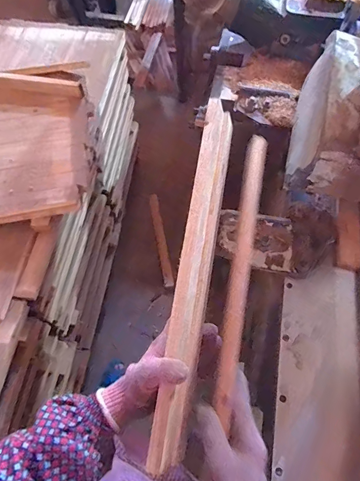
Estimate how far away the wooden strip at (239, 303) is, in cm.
48.2
